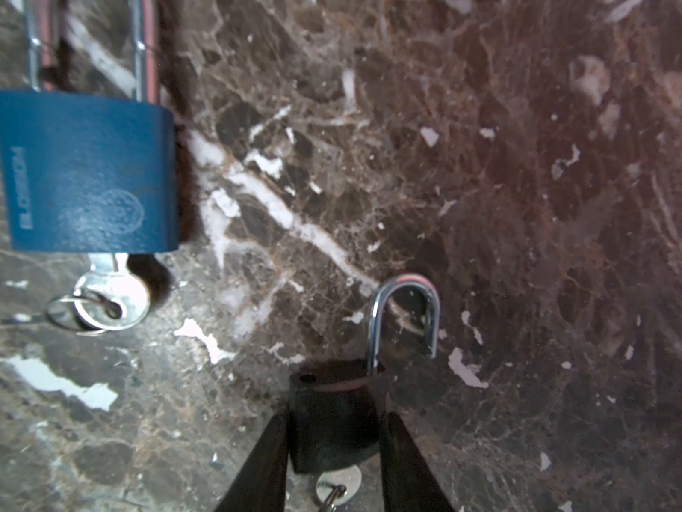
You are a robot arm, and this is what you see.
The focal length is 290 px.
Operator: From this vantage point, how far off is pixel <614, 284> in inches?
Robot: 4.5 inches
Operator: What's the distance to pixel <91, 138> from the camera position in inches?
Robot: 2.6 inches
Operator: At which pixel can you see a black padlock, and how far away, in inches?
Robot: <335, 395>, 3.3 inches
